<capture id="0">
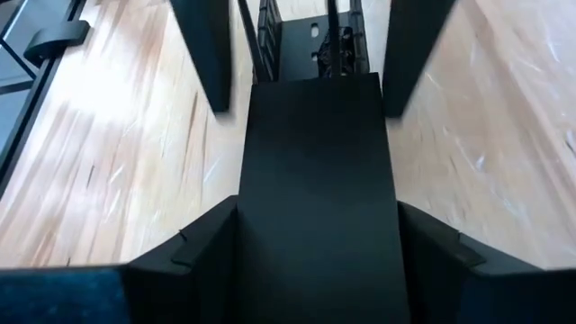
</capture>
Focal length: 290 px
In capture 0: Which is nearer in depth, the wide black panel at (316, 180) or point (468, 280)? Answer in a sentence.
Depth-wise, of the wide black panel at (316, 180) and point (468, 280), the nearer is point (468, 280).
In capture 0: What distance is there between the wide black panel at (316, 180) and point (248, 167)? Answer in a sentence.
The distance separating the wide black panel at (316, 180) and point (248, 167) is roughly 2.2 cm.
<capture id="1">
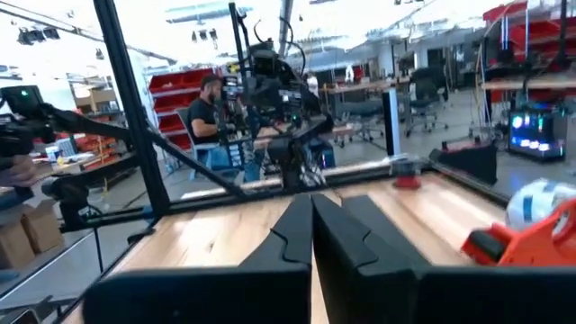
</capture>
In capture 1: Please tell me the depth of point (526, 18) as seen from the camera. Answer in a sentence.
The range from the camera to point (526, 18) is 370.3 cm.
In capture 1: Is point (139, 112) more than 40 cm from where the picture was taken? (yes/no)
Yes
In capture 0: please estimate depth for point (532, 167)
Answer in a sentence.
Relative to the camera, point (532, 167) sits at a depth of 12.2 cm.
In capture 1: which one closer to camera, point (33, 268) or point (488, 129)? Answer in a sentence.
Of point (33, 268) and point (488, 129), the shallower in depth is point (33, 268).
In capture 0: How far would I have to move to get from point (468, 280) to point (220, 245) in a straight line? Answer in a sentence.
From point (468, 280) to point (220, 245) it is 5.6 cm.
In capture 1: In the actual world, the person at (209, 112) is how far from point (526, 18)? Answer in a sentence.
The distance of the person at (209, 112) from point (526, 18) is about 415.8 cm.
